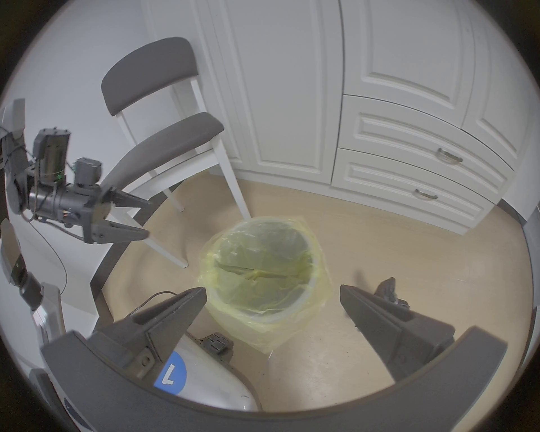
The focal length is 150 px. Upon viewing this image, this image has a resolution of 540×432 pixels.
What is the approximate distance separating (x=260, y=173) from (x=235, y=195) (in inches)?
14.71

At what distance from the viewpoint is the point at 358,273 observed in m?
0.446

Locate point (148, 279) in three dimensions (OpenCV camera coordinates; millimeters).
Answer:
(-576, 300, 533)

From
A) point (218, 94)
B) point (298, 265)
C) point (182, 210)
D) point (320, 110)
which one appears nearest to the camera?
point (298, 265)

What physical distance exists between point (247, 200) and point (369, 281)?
0.650 m

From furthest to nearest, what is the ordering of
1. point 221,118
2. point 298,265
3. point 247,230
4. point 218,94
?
point 221,118 > point 218,94 > point 247,230 > point 298,265

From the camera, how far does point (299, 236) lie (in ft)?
0.989

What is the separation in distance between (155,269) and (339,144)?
0.949 m

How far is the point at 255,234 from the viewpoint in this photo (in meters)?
0.346

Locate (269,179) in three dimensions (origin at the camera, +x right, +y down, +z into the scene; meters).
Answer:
(0.001, -0.194, 0.774)

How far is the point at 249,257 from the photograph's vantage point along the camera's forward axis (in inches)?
13.98

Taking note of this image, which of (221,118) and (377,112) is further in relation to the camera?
(221,118)

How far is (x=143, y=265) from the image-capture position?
22.91 inches

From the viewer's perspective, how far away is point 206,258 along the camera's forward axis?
0.298m

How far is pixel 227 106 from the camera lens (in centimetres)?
50.3

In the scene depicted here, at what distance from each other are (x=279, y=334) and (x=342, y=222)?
0.504 m

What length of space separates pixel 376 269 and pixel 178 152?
685 mm

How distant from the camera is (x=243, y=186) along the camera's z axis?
82.9 centimetres

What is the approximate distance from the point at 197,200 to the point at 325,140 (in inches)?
29.25

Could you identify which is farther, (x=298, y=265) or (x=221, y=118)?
(x=221, y=118)

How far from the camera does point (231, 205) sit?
74.5 centimetres

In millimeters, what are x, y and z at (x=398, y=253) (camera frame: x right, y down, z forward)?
(504, 147, 448)

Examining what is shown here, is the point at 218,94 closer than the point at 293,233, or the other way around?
the point at 293,233
